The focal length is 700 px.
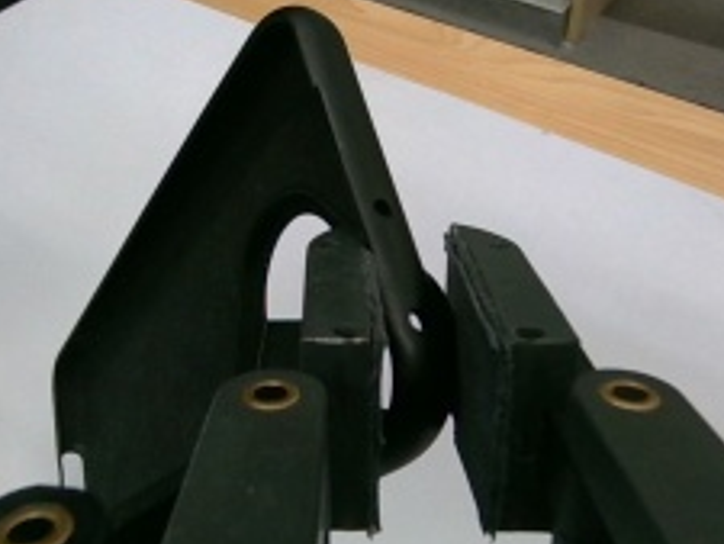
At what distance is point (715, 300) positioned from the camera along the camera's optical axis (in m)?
0.313

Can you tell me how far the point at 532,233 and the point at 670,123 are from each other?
14.6cm

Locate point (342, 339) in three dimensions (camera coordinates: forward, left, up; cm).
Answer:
(7.8, 0.2, -0.7)

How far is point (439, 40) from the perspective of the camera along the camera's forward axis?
19.29 inches

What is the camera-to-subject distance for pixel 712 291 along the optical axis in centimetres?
31.6

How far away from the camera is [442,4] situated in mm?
1611

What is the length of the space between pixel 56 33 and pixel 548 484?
50.9cm

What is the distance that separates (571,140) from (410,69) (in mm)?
122

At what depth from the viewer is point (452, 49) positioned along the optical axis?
0.481 metres

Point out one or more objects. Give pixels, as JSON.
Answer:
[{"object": "case", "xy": [197, 291]}]

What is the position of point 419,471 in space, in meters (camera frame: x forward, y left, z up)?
(0.269, -0.022, -0.075)

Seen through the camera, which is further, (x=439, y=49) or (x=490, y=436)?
(x=439, y=49)

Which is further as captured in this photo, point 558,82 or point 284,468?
point 558,82

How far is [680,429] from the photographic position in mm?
66

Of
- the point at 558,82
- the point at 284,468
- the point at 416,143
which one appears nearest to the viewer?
the point at 284,468

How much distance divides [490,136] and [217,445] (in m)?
0.349

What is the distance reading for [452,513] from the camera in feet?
0.847

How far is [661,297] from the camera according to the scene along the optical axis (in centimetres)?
31.5
